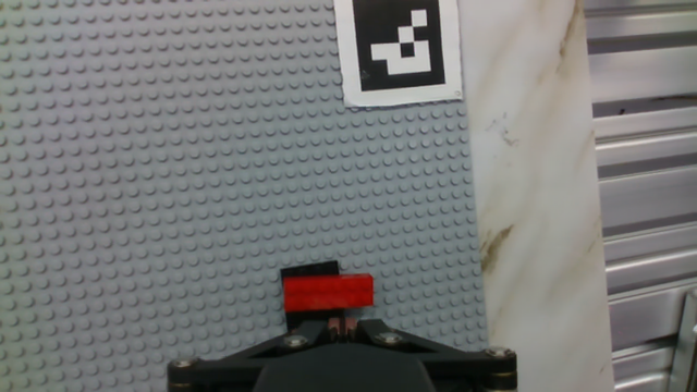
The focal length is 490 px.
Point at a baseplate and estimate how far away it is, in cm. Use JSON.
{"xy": [199, 175], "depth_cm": 25.9}
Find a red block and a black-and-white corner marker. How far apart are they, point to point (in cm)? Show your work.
Red block: at (330, 292), depth ≈ 26.4 cm
Black-and-white corner marker: at (398, 34), depth ≈ 27.7 cm
Difference in the image plane ≈ 14.7 cm
Depth difference = 27.7 - 26.4 = 1.3 cm
Total distance = sqrt(difference in the image plane^2 + depth difference^2) = sqrt(14.7^2 + 1.3^2) = 14.8 cm
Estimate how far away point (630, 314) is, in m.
0.33
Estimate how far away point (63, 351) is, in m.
0.25
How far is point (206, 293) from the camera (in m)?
0.26
